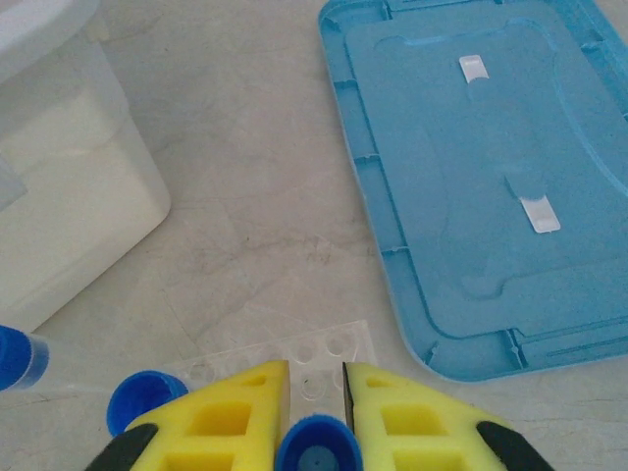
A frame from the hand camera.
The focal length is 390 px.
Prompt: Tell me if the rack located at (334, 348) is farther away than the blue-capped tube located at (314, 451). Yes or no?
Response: Yes

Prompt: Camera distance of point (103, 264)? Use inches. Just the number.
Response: 10

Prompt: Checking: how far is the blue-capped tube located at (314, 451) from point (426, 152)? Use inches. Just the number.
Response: 10

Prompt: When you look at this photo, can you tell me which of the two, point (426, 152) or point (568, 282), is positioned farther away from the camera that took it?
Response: point (426, 152)

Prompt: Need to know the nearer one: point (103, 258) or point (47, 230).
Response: point (47, 230)

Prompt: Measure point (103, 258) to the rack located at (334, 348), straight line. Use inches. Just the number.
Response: 6

